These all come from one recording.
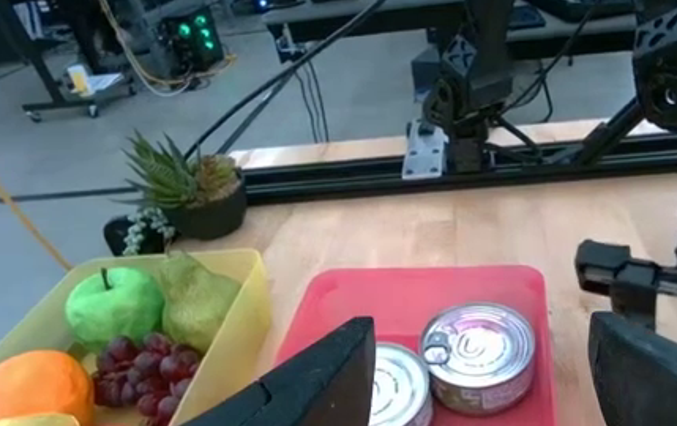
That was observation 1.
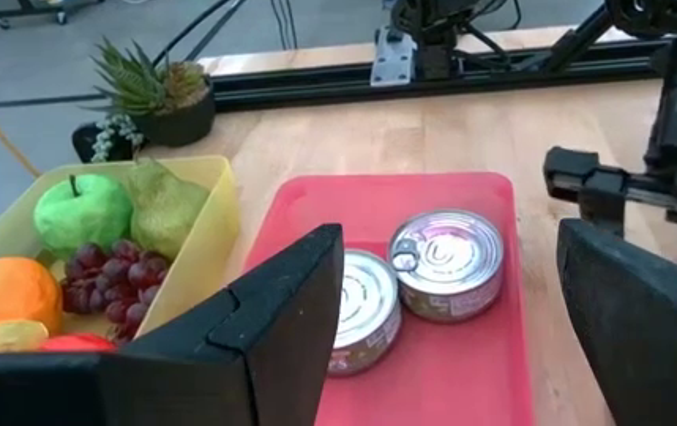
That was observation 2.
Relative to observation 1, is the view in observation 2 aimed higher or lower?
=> lower
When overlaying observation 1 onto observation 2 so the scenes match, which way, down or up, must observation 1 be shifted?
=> up
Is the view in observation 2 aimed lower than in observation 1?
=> yes
